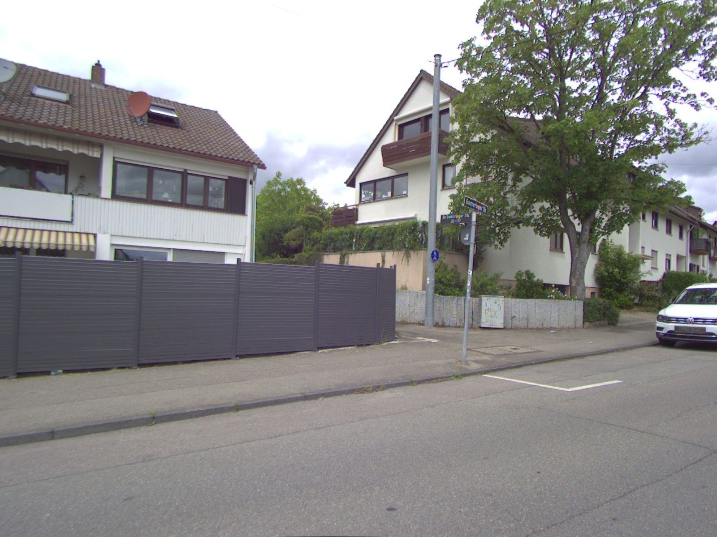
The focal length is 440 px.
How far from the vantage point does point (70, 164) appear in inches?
565

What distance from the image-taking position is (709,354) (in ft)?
33.6

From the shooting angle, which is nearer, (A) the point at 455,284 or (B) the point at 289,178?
(A) the point at 455,284

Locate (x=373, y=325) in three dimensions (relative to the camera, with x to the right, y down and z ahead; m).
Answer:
(0.35, 1.35, 10.84)

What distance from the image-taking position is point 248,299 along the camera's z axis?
28.9ft

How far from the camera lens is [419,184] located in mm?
23469

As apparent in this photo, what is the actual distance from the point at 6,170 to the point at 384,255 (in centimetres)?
1545

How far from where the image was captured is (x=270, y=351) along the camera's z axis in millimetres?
9256

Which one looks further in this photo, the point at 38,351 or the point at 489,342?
the point at 489,342

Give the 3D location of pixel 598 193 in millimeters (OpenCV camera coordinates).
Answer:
(7742, -2323, 14767)

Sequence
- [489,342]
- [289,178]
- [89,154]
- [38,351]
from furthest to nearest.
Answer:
[289,178]
[89,154]
[489,342]
[38,351]

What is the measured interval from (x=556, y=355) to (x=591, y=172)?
7.54 meters

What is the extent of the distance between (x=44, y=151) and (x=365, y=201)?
16363 mm

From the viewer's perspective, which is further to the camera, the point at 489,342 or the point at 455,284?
the point at 455,284

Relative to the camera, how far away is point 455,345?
10.6 m

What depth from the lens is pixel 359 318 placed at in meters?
10.6

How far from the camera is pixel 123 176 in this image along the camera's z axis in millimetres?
18266

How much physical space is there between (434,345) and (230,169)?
32.7 feet

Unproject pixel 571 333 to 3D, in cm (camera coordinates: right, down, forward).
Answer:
(622, 184, 1329)

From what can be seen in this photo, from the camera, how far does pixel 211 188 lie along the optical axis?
1957cm

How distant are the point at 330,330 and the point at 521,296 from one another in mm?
8302

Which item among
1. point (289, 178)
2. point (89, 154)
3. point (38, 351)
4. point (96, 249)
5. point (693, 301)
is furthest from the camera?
point (289, 178)

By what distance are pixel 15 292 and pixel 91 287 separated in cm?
105
